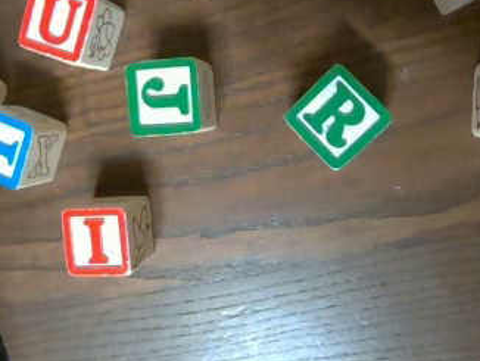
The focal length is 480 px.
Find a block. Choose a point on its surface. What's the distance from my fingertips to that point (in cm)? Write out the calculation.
Where the fingertips would meet: at (229, 346), depth: about 9.5 cm
Block: at (171, 93), depth: about 19.2 cm
Forward = object depth - fingertip depth = 19.2 - 9.5 = 9.7 cm
Right of the fingertips: about -2.4 cm
Down from the fingertips: about -6.6 cm
Total distance = sqrt(forward^2 + right^2 + down^2) = sqrt(9.7^2 + (-2.4)^2 + (-6.6)^2) = 12.0 cm
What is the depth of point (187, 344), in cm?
23.5
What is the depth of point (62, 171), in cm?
23.7
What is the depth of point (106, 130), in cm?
23.1
